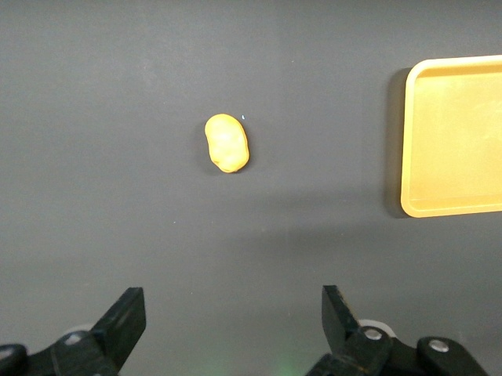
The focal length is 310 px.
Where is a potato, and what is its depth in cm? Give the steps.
Pixel: (227, 140)
Endpoints: (221, 113), (233, 172)
Apparent size = sqrt((233 - 221)^2 + (172 - 113)^2) = 60 px
Actual size ≈ 9.3 cm
Distance = focal length * actual size / apparent size = 310 * 9.3 / 60 = 48.0 cm
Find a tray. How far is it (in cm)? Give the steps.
Pixel: (452, 146)
Endpoints: (451, 59), (451, 214)
Apparent size = 214 - 59 = 155 px
Actual size ≈ 26.0 cm
Distance = focal length * actual size / apparent size = 310 * 26.0 / 155 = 52.0 cm
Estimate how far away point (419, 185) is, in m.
0.546
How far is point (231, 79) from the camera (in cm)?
49.4
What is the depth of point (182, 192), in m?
0.531
